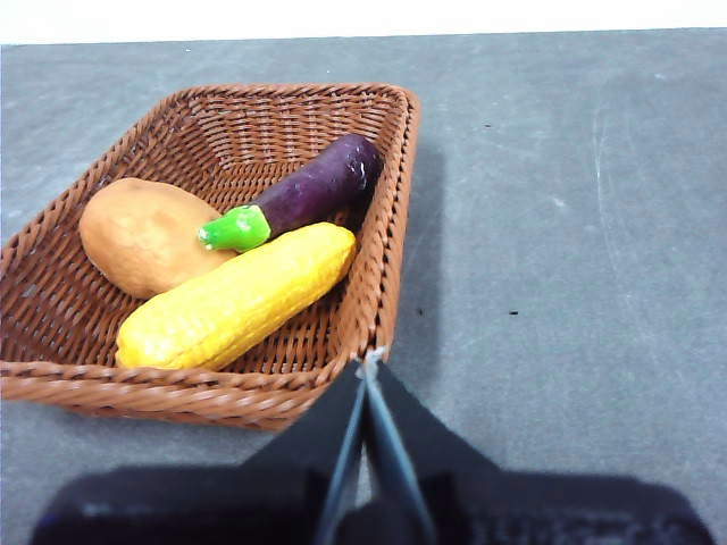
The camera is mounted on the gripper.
Which vertical edge of the picture, right or left, is furthest from the potato?
(A) left
(B) right
(B) right
If x increases rightward in the image, is the image x of the potato minus the image x of the eggplant positive or negative?
(A) positive
(B) negative
(B) negative
Which way, left or right, should you tell someone standing behind the camera and facing the same way to turn so the brown woven basket at (220, 142) is straight ahead?
(A) left
(B) right
(A) left
